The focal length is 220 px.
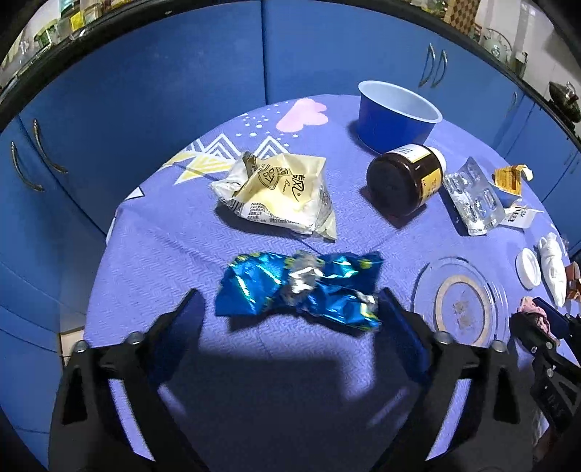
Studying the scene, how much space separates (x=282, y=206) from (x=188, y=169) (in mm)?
96

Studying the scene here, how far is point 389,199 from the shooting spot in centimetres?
14.1

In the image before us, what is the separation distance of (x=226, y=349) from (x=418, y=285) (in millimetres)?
121

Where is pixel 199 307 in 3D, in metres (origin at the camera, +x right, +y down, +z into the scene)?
(-0.048, 0.039, 0.107)

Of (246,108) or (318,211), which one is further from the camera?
(246,108)

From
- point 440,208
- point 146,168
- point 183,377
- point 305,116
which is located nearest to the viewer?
point 183,377

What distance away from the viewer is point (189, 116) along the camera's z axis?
0.859 feet

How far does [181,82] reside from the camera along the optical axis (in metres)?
0.22

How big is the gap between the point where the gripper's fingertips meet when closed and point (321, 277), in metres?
0.03

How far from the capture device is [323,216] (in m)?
0.14

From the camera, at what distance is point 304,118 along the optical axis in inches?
8.76

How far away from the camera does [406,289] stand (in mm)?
123

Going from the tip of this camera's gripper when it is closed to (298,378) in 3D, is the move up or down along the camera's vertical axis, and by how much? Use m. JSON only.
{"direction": "down", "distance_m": 0.039}

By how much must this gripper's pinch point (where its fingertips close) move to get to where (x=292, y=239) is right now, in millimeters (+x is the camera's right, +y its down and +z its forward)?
(2, -31, 10)

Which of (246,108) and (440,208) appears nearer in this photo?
(440,208)

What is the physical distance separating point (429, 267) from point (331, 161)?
11.6cm

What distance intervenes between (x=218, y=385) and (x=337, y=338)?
6.9 centimetres

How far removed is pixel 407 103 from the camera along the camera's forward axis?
0.623 feet

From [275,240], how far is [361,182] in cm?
8.6

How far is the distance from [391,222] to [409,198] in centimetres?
2.9

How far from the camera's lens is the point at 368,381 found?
95 millimetres

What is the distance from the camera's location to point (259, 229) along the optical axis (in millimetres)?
144

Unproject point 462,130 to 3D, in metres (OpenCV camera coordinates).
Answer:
(0.287, -0.172, 0.258)

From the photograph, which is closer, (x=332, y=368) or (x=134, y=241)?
(x=332, y=368)

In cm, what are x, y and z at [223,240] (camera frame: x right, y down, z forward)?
(-4.2, 0.4, 13.9)

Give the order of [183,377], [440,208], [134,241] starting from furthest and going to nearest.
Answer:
[440,208] → [134,241] → [183,377]

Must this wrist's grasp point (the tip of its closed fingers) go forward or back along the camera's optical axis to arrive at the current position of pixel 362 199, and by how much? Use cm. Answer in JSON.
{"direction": "forward", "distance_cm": 3.0}
